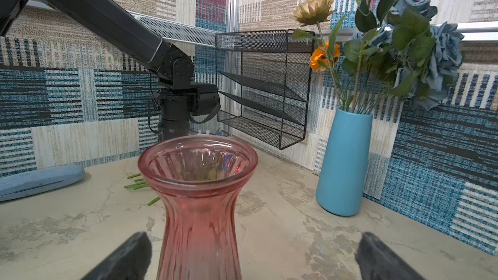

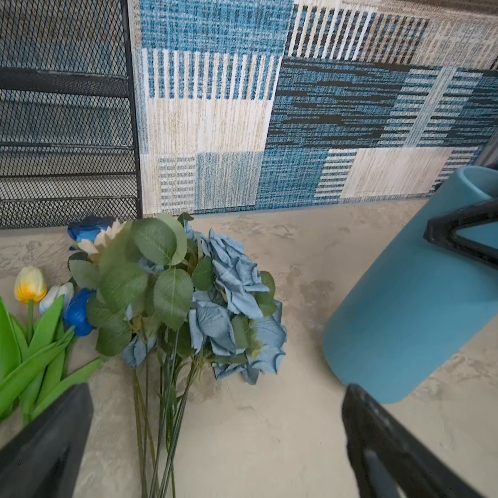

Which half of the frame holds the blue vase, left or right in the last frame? right
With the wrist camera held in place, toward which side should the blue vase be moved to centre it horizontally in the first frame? left
